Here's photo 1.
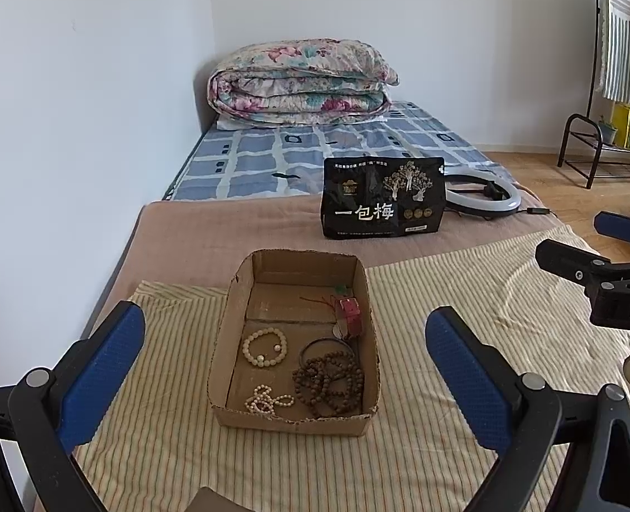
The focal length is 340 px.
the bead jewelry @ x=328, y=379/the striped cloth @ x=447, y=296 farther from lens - The striped cloth.
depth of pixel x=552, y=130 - 1.867 m.
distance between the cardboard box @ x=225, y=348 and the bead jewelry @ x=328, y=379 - 0.126 m.
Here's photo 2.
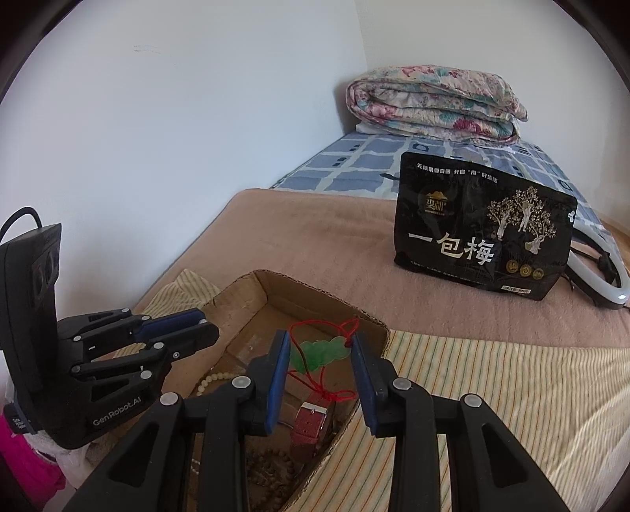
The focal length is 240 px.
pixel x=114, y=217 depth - 0.294 m.
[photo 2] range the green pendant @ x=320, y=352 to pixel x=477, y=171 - 0.245 m.
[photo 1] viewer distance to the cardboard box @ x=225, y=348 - 0.388 m.
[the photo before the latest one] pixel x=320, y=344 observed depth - 0.443 m.
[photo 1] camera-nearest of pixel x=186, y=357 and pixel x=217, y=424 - Pixel x=217, y=424.
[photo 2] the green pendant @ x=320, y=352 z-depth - 0.122 m.
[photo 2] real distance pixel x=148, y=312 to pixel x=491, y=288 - 0.514 m.
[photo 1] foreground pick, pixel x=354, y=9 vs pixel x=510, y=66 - Pixel x=354, y=9.
